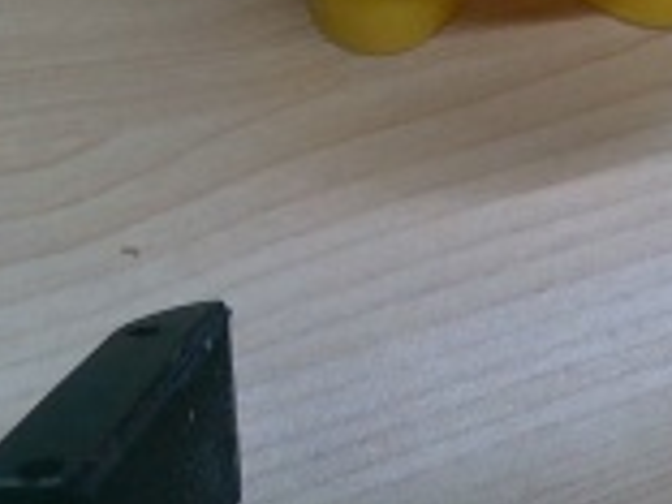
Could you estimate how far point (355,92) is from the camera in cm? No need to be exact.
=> around 18 cm
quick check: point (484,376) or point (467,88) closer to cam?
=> point (484,376)
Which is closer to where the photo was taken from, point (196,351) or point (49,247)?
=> point (196,351)
